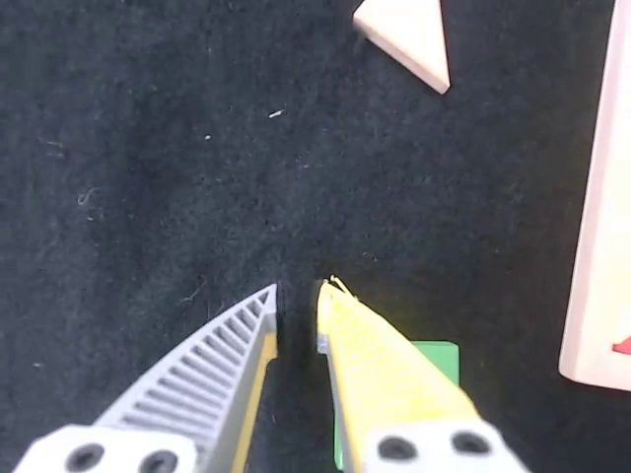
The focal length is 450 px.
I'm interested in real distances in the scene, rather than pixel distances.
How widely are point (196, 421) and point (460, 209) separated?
9.6 centimetres

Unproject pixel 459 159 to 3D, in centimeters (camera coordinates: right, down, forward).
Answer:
(4.7, -2.2, 13.5)

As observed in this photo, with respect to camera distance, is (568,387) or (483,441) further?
(568,387)

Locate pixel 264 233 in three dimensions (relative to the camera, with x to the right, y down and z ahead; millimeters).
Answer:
(-12, 1, 135)

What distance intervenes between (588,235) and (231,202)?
0.107 metres

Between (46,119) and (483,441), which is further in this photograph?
(46,119)

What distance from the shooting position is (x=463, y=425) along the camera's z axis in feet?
0.251

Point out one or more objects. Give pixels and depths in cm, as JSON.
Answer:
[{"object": "pale triangle", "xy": [406, 40], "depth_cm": 12.9}]

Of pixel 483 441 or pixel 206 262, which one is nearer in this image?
pixel 483 441

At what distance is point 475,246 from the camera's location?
0.136 metres

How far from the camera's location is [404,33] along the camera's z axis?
0.129 metres

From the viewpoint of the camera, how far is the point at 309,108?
0.135m

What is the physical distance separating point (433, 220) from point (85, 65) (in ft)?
0.373

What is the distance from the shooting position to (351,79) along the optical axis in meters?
0.135

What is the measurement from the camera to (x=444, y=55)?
0.130m

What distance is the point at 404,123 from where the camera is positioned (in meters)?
0.135

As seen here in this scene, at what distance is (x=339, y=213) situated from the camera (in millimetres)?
135

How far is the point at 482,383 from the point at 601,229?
58 millimetres
